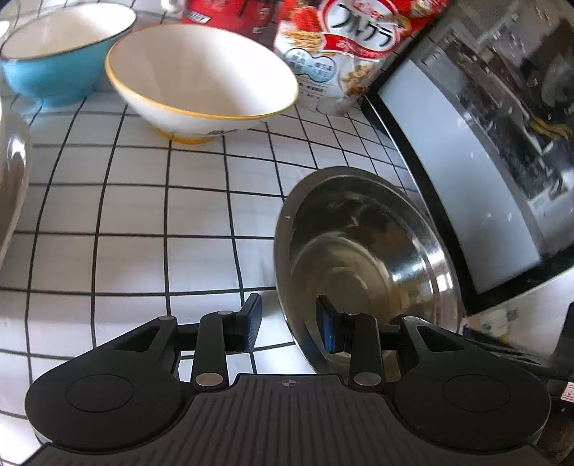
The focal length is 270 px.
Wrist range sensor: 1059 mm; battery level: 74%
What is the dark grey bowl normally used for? It is normally used for holding or serving food.
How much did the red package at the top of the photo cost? I can't tell what the red package cost from the photo.
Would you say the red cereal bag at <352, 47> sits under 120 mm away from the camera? nope
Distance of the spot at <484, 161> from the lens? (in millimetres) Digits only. 230
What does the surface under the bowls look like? White with a grid of dark lines
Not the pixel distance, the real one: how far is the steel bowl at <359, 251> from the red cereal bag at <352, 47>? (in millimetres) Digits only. 235
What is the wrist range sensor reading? The wrist range sensor reads 1059 mm.
